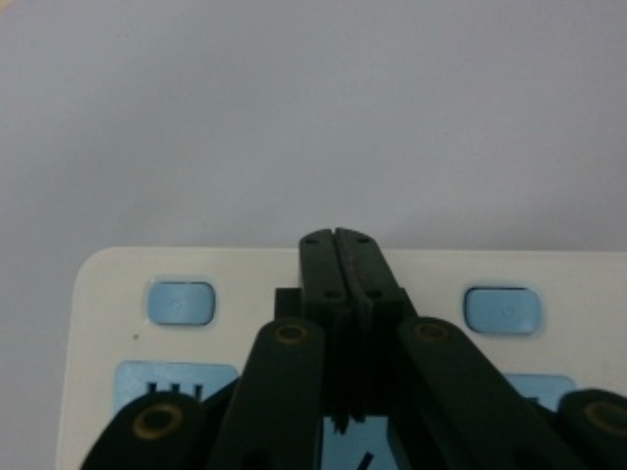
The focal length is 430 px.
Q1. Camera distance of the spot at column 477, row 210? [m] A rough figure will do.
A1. 0.15m.

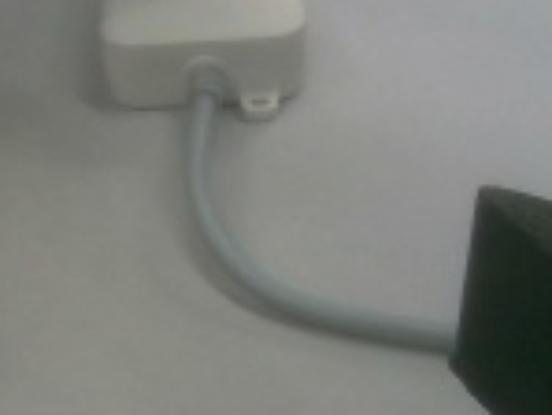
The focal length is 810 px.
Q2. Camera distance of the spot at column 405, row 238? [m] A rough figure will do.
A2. 0.25m.

